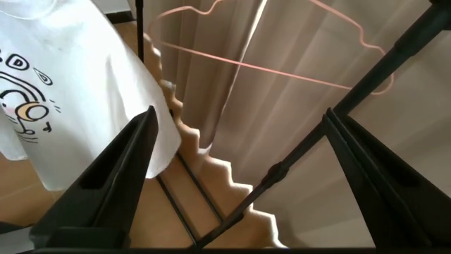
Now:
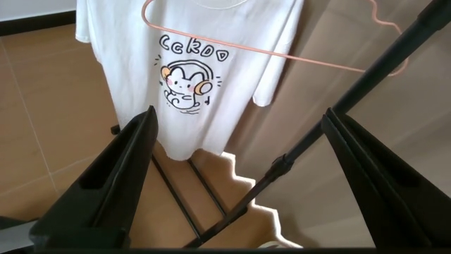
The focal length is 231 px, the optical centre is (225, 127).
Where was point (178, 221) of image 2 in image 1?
[175, 227]
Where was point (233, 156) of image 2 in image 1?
[229, 163]
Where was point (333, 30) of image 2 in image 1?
[326, 45]
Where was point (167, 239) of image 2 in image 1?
[164, 245]
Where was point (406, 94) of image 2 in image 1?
[393, 107]
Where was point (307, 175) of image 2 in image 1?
[302, 182]
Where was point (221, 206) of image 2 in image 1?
[218, 212]
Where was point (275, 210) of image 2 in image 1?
[273, 215]
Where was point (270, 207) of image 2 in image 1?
[268, 212]
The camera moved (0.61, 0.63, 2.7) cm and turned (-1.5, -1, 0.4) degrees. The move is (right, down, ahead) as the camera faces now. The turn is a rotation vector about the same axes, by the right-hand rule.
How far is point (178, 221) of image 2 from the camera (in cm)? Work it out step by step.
Match in image 1: (175, 227)
Lens distortion: small
Without the rotation = (175, 227) rotated by (1.5, 1, -0.4) degrees = (180, 220)
Parallax in x = 180 - 178 = 2 px, too small to triangulate
Depth ≈ 115.2 cm
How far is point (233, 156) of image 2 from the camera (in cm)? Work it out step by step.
Match in image 1: (229, 163)
Lens distortion: small
Without the rotation = (229, 163) rotated by (1.5, 1, -0.4) degrees = (233, 157)
Parallax in y = 157 - 156 = 1 px, too small to triangulate
Depth ≈ 125.7 cm
